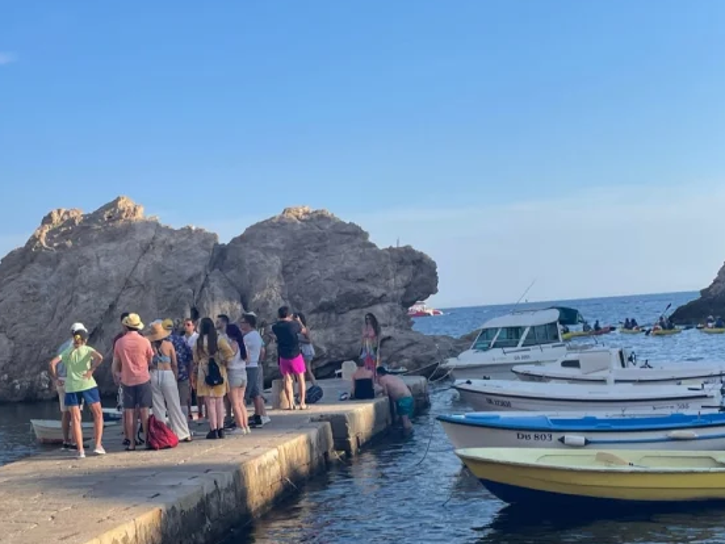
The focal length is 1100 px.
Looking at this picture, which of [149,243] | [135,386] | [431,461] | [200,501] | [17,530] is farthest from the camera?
[149,243]

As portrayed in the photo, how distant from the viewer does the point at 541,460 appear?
639 inches

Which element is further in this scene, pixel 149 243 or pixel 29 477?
pixel 149 243

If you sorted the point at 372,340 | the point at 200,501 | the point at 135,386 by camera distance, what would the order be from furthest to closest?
1. the point at 372,340
2. the point at 135,386
3. the point at 200,501

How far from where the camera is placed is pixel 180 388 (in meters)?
22.7

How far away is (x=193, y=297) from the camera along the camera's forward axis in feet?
130

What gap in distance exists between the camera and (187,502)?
13639 mm

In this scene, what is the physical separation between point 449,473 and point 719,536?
6.37 meters

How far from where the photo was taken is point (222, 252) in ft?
143

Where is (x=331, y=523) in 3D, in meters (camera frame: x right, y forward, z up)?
(-0.46, 16.19, -3.75)

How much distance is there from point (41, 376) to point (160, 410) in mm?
21741

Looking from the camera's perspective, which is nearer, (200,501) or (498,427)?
(200,501)

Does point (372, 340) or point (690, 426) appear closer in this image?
point (690, 426)

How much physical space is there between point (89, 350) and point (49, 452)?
3.62 meters

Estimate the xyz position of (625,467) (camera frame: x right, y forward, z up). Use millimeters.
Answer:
(3796, 16306, -2852)

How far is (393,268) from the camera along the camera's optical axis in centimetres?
4421

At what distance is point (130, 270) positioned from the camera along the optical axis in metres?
40.5

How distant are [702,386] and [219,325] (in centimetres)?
1071

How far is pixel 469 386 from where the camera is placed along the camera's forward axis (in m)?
24.9

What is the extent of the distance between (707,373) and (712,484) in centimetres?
1195

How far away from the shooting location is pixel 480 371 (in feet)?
109

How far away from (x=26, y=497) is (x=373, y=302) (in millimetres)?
29741

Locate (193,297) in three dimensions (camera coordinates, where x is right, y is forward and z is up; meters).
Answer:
(-6.12, 39.56, -0.93)
